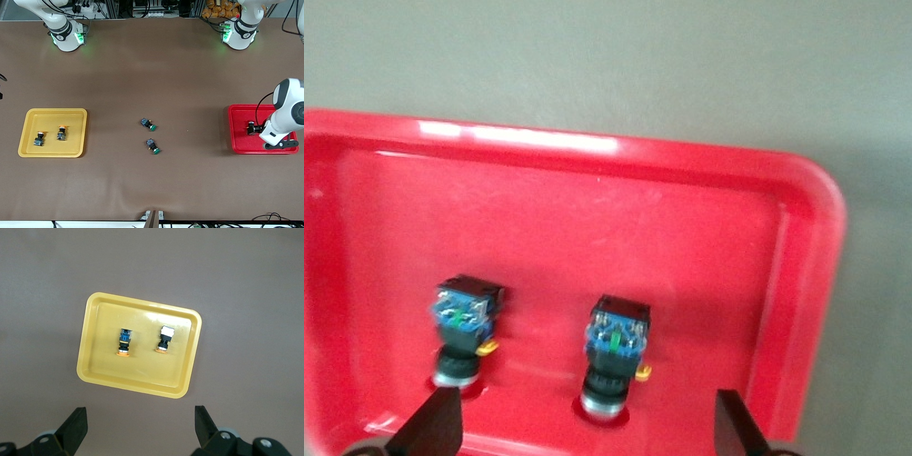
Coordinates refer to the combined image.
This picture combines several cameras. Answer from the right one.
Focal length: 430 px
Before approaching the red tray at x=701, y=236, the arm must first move 63 millimetres right and 63 millimetres up.
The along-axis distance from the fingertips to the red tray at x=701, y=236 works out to 105 millimetres.
